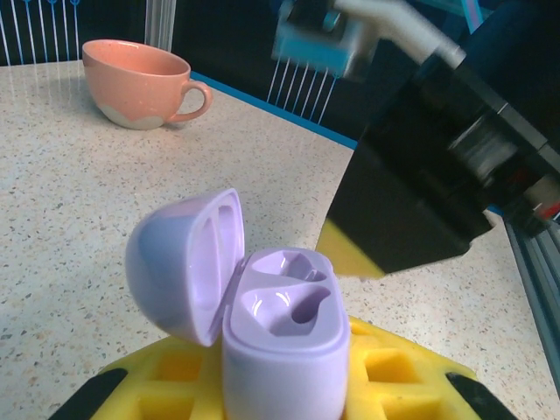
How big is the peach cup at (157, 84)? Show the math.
Real span ~ 12.9 cm
Opposite edges: (87, 84), (204, 84)
Apparent span = 204 - 87 = 117 px
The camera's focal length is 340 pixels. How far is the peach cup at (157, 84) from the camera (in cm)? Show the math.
Distance from the camera = focal length * real span / apparent span = 340 * 12.9 / 117 = 37.5 cm
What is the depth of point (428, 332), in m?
0.278
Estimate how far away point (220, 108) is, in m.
0.551
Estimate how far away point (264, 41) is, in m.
0.618
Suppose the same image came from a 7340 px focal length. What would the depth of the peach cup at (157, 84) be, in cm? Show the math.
Distance from the camera = focal length * real span / apparent span = 7340 * 12.9 / 117 = 809.3 cm
